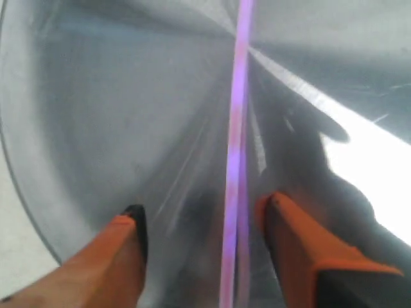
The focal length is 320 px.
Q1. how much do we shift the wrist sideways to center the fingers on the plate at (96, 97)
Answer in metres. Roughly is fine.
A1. 0.06 m left.

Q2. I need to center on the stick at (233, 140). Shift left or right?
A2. Right.

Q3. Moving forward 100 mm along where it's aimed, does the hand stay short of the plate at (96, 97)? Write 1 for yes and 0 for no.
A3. 0

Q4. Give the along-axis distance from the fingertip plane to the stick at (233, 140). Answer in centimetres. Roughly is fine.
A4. Roughly 3 cm.

